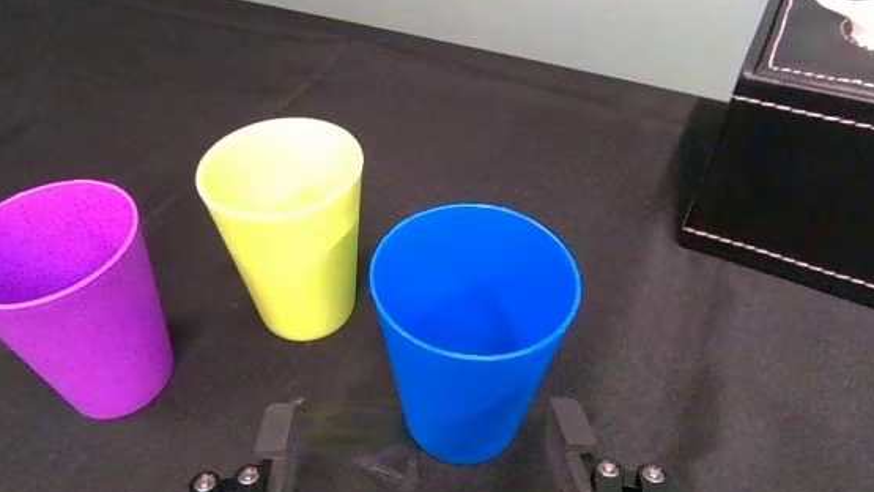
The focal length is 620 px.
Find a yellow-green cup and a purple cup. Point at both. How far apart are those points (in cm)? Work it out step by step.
Yellow-green cup: at (279, 183), depth ~ 27.3 cm
Purple cup: at (52, 267), depth ~ 25.0 cm
Offset across the image ~ 9.5 cm
Depth offset = 27.3 - 25.0 = 2.3 cm
Distance = sqrt(offset across the image**2 + depth offset**2) = sqrt(9.5**2 + 2.3**2) = 9.8 cm
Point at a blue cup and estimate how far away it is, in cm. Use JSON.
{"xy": [476, 289], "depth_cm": 23.3}
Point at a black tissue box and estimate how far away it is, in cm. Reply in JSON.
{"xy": [788, 199], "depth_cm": 26.4}
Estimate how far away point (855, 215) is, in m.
0.25
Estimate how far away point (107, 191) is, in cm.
23.2
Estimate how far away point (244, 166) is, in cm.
25.9
